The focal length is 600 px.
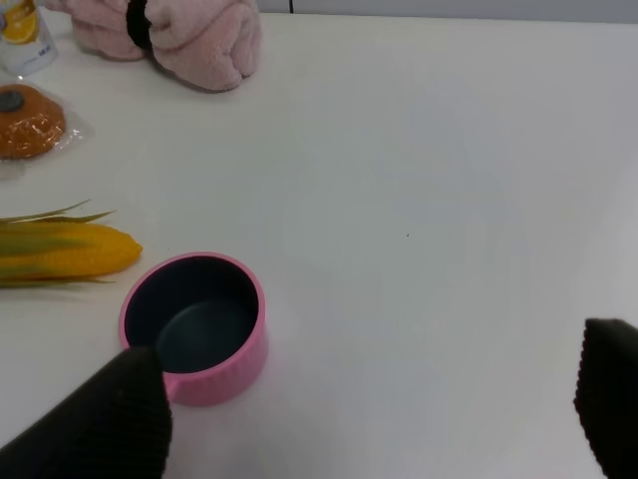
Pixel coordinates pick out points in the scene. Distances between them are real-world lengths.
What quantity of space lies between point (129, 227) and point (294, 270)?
139 mm

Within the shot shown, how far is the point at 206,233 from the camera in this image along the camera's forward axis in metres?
0.469

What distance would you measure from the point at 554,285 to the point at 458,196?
105 mm

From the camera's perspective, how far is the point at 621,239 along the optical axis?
0.457m

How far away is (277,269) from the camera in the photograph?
0.446m

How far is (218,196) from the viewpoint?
49.3 centimetres

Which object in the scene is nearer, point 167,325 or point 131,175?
point 167,325

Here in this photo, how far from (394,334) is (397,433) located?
0.068 meters

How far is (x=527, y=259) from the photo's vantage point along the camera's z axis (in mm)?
447

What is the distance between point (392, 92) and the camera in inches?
22.57

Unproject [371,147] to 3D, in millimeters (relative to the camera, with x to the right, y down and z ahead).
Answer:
(48, -84, 527)

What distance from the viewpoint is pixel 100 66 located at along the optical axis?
60.5 cm

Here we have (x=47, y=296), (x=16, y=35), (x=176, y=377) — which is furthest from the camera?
(x=16, y=35)

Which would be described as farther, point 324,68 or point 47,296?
point 324,68

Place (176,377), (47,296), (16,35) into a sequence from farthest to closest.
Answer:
(16,35)
(47,296)
(176,377)

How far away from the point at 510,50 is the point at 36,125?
0.453 m

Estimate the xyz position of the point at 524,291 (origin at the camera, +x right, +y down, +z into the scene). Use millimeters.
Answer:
(148, 35, 429)

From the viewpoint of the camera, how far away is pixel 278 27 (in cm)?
64.2

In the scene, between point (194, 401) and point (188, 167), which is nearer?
point (194, 401)

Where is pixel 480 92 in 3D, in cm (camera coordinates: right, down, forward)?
(15.5, -14.2, 57.1)

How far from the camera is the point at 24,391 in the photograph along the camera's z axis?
39.1 centimetres

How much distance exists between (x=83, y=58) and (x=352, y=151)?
0.301 metres

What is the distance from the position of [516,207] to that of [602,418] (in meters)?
0.395
